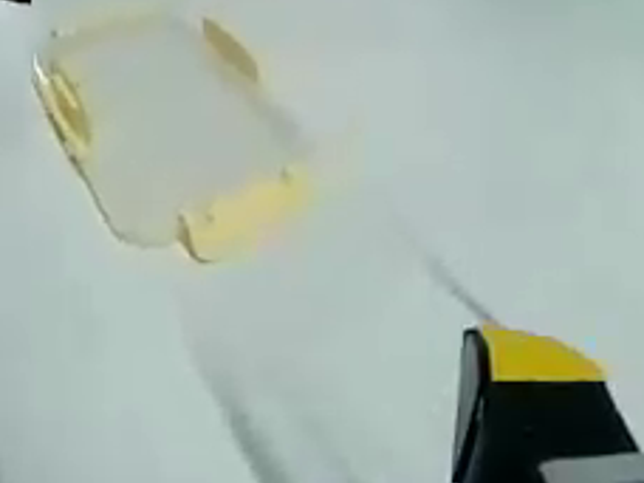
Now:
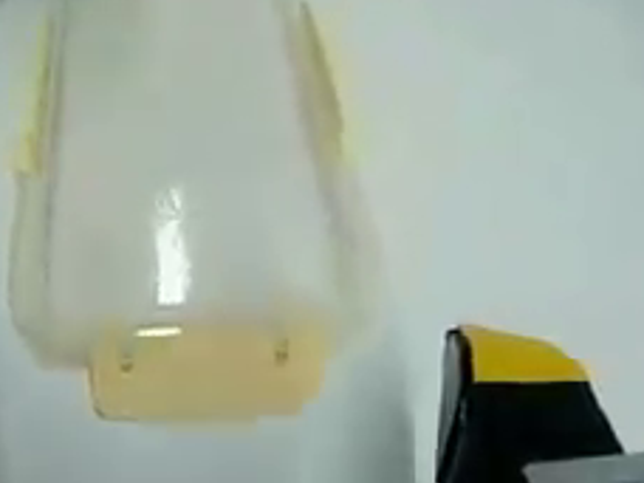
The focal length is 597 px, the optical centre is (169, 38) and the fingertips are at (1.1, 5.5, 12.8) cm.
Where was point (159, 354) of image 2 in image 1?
[221, 205]
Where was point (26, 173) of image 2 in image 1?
[79, 157]
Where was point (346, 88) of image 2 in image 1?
[249, 61]
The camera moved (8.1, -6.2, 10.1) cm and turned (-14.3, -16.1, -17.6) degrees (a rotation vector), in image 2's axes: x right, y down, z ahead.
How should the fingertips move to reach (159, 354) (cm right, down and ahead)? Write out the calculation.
Match in image 1: (221, 205)
Lens distortion: too large to triangulate
Depth by eye ≈ 14.7 cm
Right of the camera ≈ -0.3 cm
Down from the camera ≈ 8.6 cm
Offset = (right, down, depth) − fingertips = (-0.3, 8.6, 14.7) − (1.1, 5.5, 12.8) = (-1.4, 3.1, 1.9) cm
Would the fingertips close on that exact spot? no
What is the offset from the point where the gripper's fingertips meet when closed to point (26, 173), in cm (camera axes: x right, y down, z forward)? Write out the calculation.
Match in image 1: (79, 157)
Lens distortion: small
Corrected for the turn = (79, 157) rotated by (14.3, 16.1, 17.6) degrees = (238, 1)
Parallax in x = 238 − 26 = 212 px
Pixels from centre = 238 − 169 = 69 px
Depth = (focal length × move right − pixels from centre × move ahead) ÷ parallax = (597 × 8.1 − 69 × 10.1) ÷ 212 = (4835.7 − 696.9) ÷ 212 = 4138.8 ÷ 212 = 19.5 cm
Right of the camera ≈ -4.9 cm
Down from the camera ≈ 4.6 cm
Offset = (right, down, depth) − fingertips = (-4.9, 4.6, 19.5) − (1.1, 5.5, 12.8) = (-6.0, -0.9, 6.7) cm
Would the fingertips close on that exact spot? no
